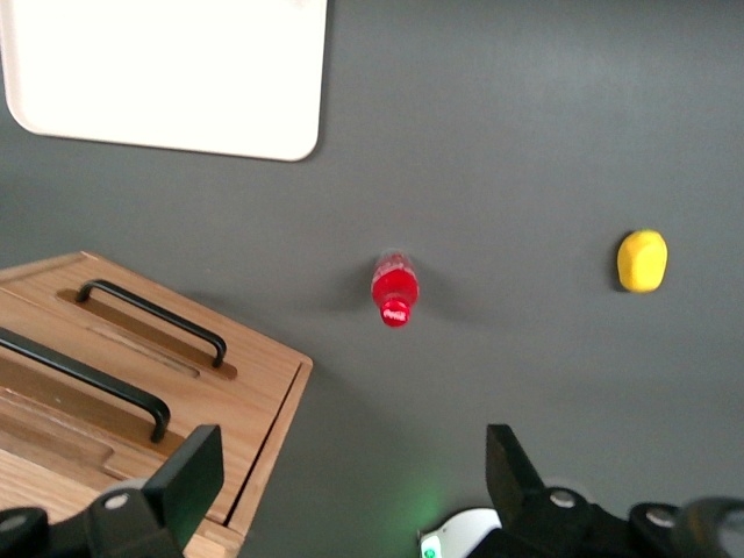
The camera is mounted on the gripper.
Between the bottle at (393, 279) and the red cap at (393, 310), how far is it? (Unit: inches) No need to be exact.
Somewhere around 3 inches.
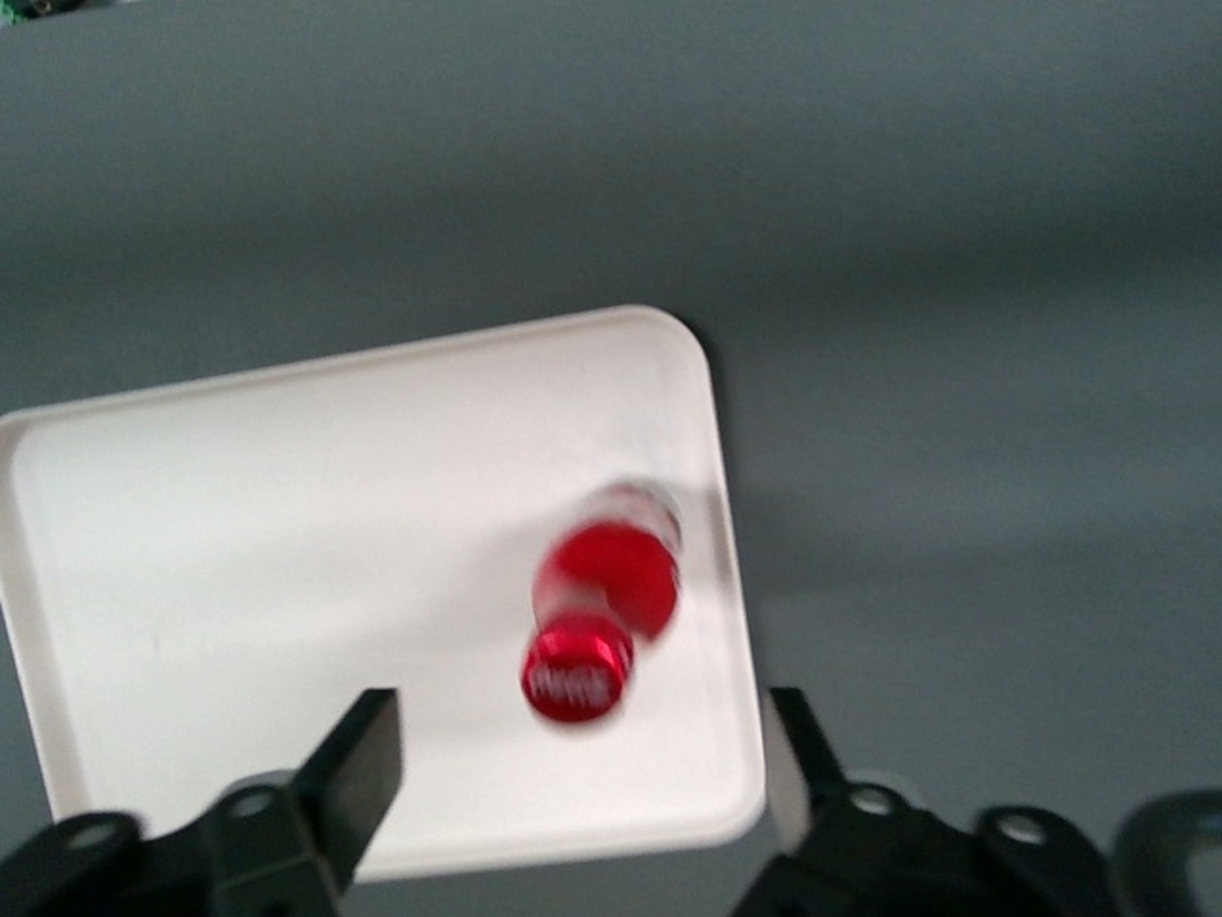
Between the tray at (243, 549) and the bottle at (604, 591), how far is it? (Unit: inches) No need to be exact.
Somewhere around 9 inches.
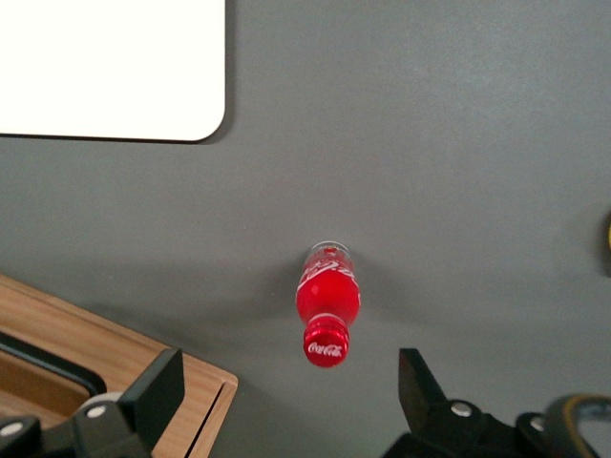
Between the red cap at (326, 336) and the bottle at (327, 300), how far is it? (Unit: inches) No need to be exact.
Somewhere around 2 inches.
